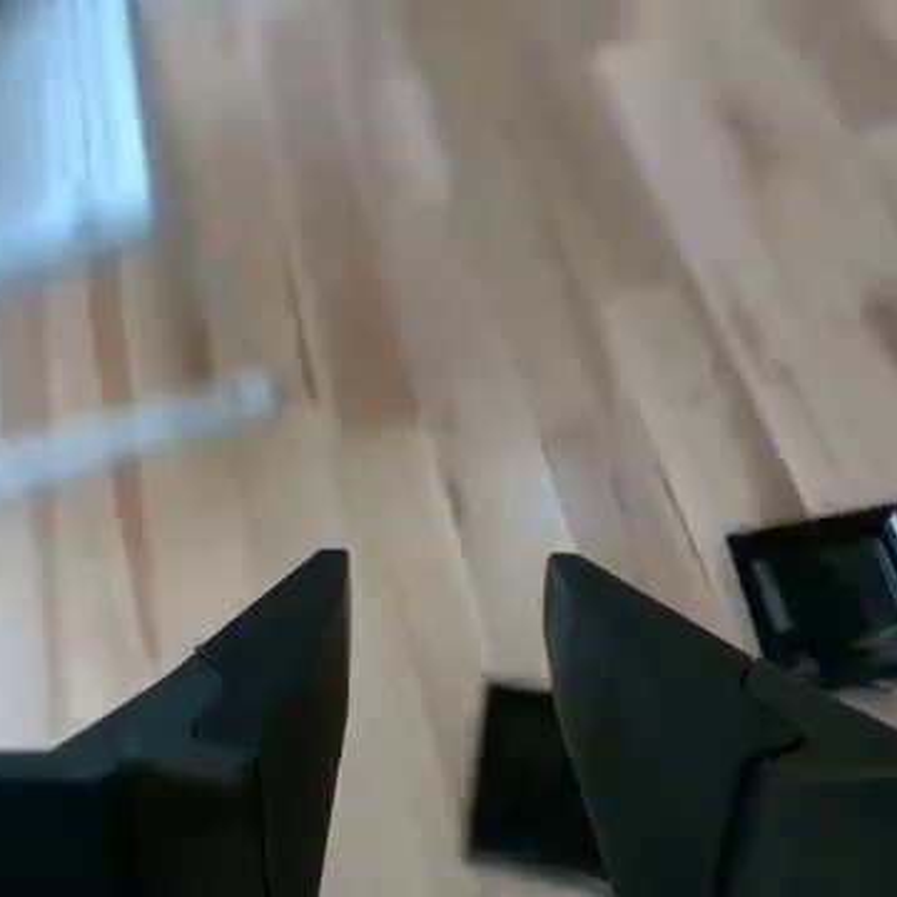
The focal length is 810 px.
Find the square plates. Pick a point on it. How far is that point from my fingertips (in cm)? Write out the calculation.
Where the fingertips would meet: at (461, 597), depth ≈ 11.0 cm
Square plates: at (848, 594), depth ≈ 28.5 cm
Forward = object depth − fingertip depth = 28.5 − 11.0 = 17.5 cm
Right of the fingertips ≈ 15.4 cm
Down from the fingertips ≈ 3.0 cm
Straight-line distance = √(forward² + right² + down²) = √(17.5² + 15.4² + 3.0²) = 23.5 cm
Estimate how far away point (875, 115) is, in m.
0.37
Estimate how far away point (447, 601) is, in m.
0.33
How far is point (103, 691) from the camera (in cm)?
34.5
